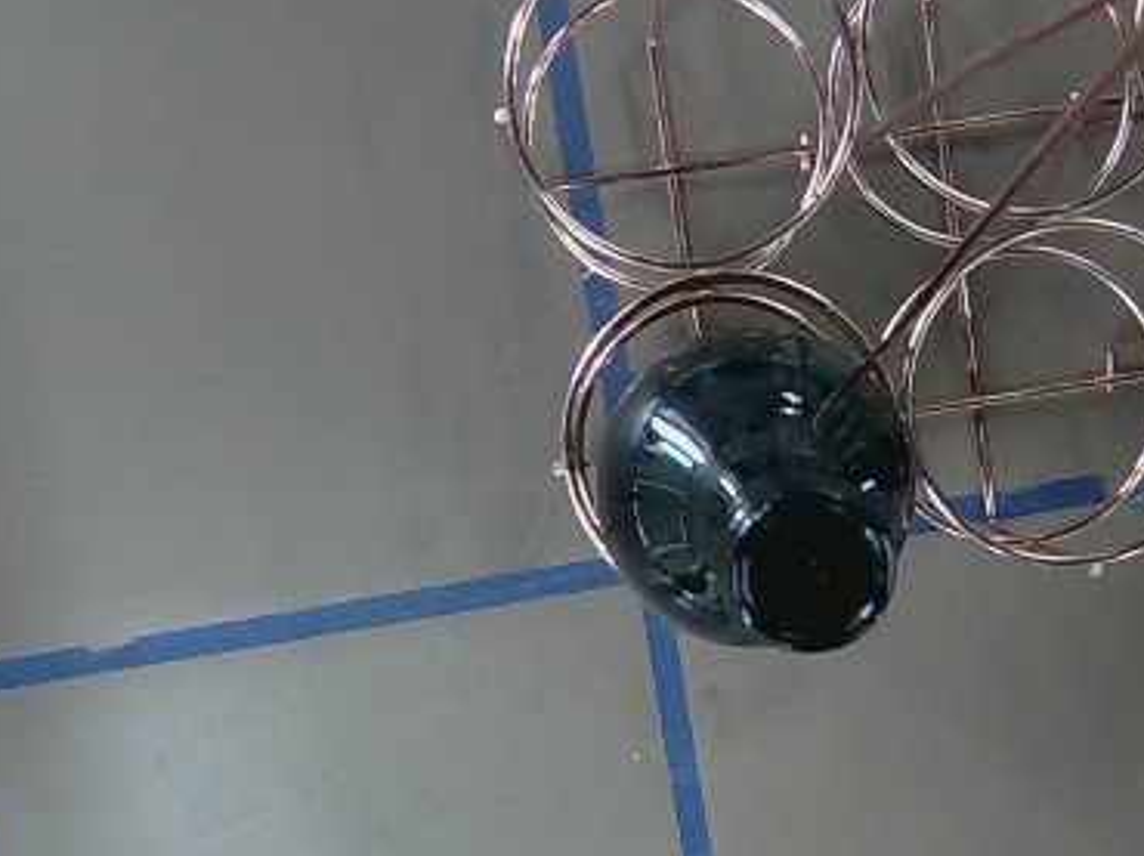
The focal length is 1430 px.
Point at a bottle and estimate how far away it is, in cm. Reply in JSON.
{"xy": [752, 489], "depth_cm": 24.2}
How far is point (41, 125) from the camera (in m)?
0.45
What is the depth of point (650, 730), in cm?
48.2
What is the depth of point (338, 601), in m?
0.47
